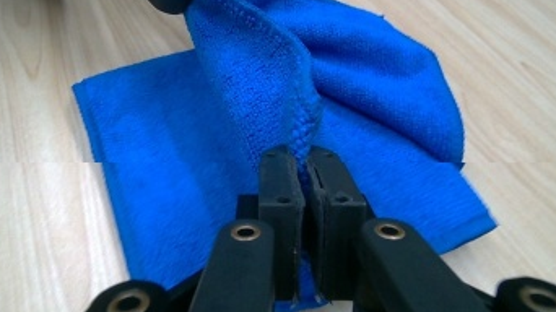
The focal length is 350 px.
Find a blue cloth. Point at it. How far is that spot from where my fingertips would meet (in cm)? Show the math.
Where the fingertips would meet: at (295, 169), depth ≈ 11.2 cm
Blue cloth: at (299, 75), depth ≈ 12.1 cm
Forward = object depth − fingertip depth = 12.1 − 11.2 = 0.9 cm
Right of the fingertips ≈ 0.2 cm
Down from the fingertips ≈ -3.2 cm
Total distance = √(forward² + right² + down²) = √(0.9² + 0.2² + (-3.2)²) = 3.3 cm
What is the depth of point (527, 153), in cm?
19.7
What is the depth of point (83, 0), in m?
0.241
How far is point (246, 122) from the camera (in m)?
0.130
